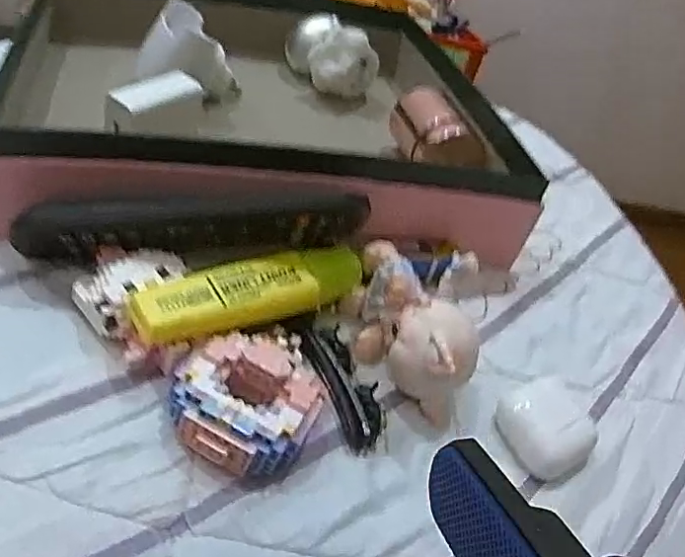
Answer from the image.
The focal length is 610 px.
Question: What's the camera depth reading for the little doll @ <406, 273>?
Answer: About 253 millimetres.

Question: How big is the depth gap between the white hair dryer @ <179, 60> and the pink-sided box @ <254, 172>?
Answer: 74 millimetres.

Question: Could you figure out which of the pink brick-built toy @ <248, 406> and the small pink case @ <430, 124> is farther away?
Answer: The small pink case is further.

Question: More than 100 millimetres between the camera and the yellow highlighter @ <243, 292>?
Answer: Yes.

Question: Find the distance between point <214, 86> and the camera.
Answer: Looks like 358 millimetres.

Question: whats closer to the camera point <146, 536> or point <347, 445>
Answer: It looks like point <146, 536> is nearer.

